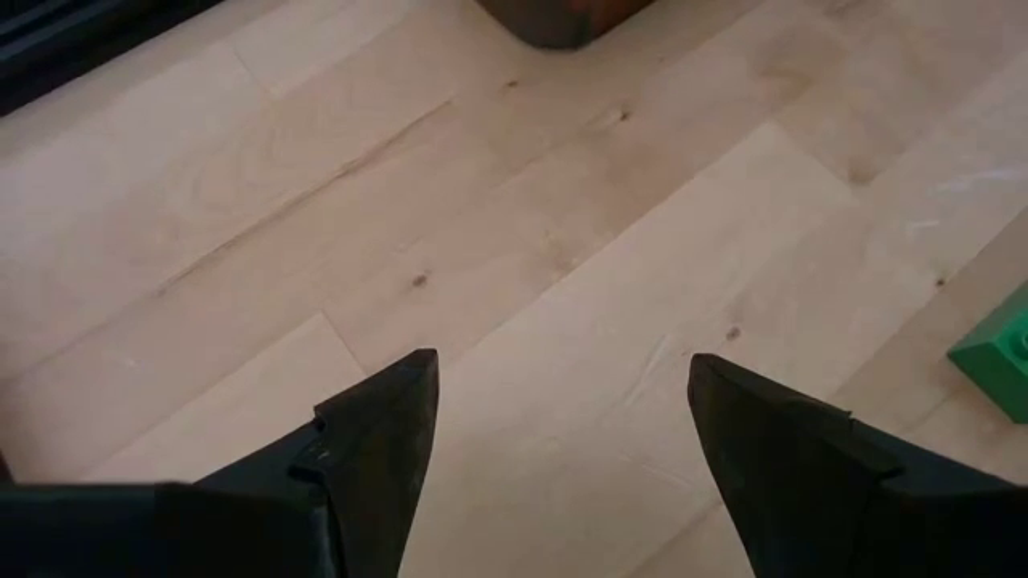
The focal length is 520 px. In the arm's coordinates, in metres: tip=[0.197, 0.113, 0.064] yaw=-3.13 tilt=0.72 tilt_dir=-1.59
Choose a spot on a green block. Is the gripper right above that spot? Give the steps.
Green block: at (1001, 347)
Where the gripper would land: (541, 432)
Gap right in the image: about 0.154 m
Gap up in the image: about 0.024 m
Image right, in the arm's axes = (cos(yaw), sin(yaw)) = (cos(-3.13), sin(-3.13)) = (-1.000, -0.012)
Image up, in the arm's axes = (-sin(yaw), cos(yaw)) = (0.012, -1.000)
Move = gap right * image right + gap up * image up = 0.154 * (-1.000, -0.012) + 0.024 * (0.012, -1.000) = (-0.154, -0.026) m
Goal = tip + move = (0.197, 0.113) + (-0.154, -0.026) = (0.043, 0.087) m
Length of the move = sqrt((-0.154)^2 + (-0.026)^2) = 0.156 m
Lined up (within 0.02 m)? 0.156 >= 0.02, so no
